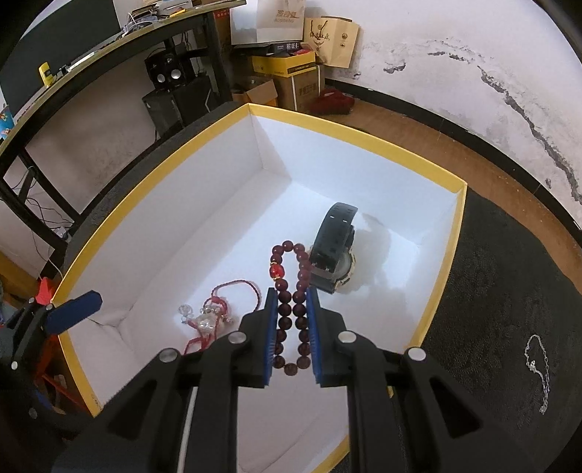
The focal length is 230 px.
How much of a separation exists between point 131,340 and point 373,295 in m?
0.28

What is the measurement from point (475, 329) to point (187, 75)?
3.874 ft

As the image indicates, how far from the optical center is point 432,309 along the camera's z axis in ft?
0.32

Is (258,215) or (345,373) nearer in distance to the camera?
(345,373)

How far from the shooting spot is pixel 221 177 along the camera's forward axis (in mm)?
255

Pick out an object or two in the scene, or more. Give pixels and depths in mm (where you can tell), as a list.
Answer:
- thin chain (537, 370)
- dark mat (505, 293)
- bead bracelet (292, 293)
- box (378, 305): 201 mm

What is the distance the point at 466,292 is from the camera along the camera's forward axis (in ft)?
0.64

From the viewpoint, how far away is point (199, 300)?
22.0 centimetres

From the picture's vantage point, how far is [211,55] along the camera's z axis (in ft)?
1.99

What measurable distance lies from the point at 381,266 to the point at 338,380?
0.577ft

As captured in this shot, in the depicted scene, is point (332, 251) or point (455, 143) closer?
point (332, 251)

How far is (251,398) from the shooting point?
16.5cm

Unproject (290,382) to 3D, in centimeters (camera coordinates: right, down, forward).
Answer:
(-0.1, 13.0, 17.1)

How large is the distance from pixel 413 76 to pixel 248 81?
0.96m

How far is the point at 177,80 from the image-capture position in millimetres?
714

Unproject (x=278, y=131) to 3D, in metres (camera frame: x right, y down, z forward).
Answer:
(-0.014, -0.117, 0.235)

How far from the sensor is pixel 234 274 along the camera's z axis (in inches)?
9.16

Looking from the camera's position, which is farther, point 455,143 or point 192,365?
point 455,143
